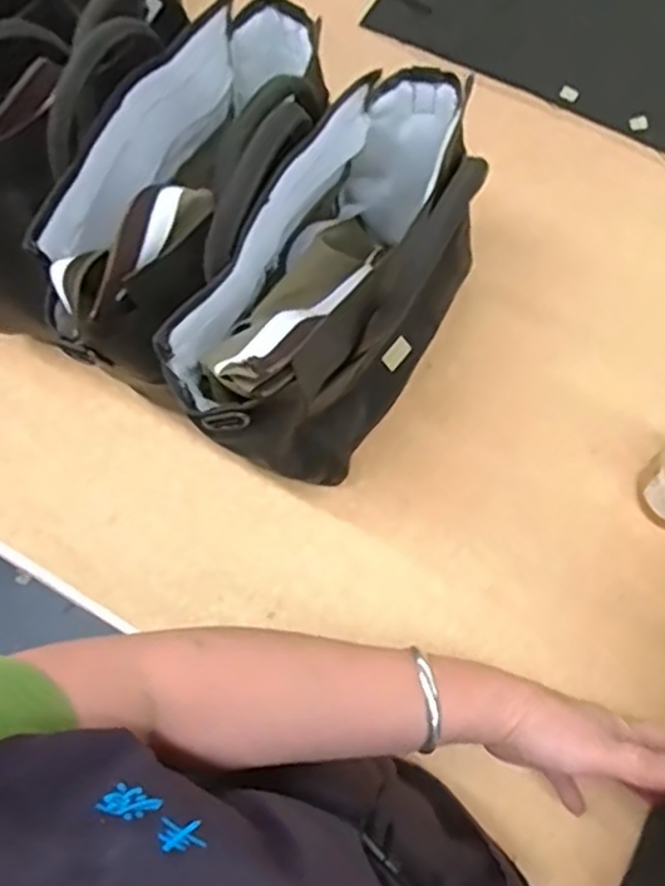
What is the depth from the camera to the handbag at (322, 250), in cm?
53.8
